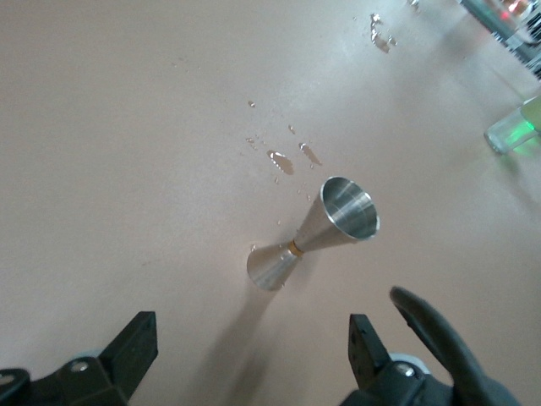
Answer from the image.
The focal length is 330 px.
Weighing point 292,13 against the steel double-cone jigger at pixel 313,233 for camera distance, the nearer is the steel double-cone jigger at pixel 313,233.
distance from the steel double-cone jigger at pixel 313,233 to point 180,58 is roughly 28.4 centimetres
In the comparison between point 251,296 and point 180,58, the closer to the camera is point 251,296.
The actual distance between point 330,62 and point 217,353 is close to 50.7 centimetres.
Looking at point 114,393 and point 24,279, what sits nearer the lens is point 114,393.
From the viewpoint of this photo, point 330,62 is 56.9 centimetres away.
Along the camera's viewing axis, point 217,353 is 24.2 centimetres out.
